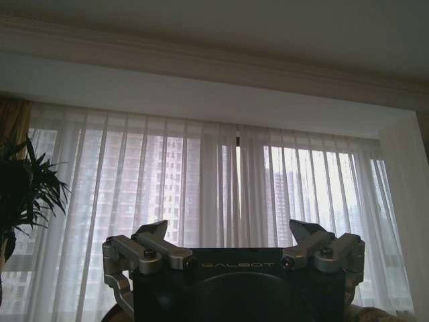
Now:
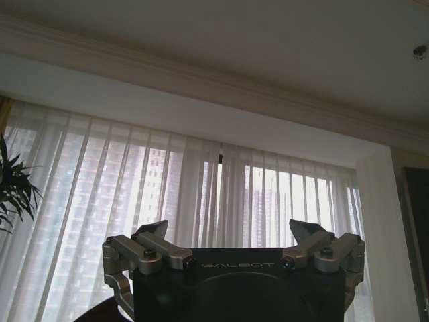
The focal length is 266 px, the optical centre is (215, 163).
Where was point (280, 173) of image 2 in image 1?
[300, 151]
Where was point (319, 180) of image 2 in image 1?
[340, 155]
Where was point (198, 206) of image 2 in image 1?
[219, 192]
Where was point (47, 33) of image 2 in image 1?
[55, 32]
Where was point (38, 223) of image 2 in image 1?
[68, 222]
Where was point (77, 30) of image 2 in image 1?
[83, 25]
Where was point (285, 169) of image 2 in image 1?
[304, 146]
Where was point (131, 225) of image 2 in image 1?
[153, 217]
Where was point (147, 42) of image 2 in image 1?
[153, 29]
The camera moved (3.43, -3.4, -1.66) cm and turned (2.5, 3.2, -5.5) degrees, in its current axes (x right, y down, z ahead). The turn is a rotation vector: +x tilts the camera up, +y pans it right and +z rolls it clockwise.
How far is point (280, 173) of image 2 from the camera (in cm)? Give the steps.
Match in image 1: (300, 151)
Lens distortion: small
Corrected for the turn = (300, 151) rotated by (-2.5, -3.2, 5.5) degrees = (284, 170)
Parallax in x = 284 − 280 = 4 px, too small to triangulate
Depth by eye ≈ 294.1 cm
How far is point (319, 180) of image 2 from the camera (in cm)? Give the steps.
Match in image 1: (340, 155)
Lens distortion: small
Corrected for the turn = (340, 155) rotated by (-2.5, -3.2, 5.5) degrees = (322, 178)
Parallax in x = 322 − 319 = 3 px, too small to triangulate
Depth by eye ≈ 307.3 cm
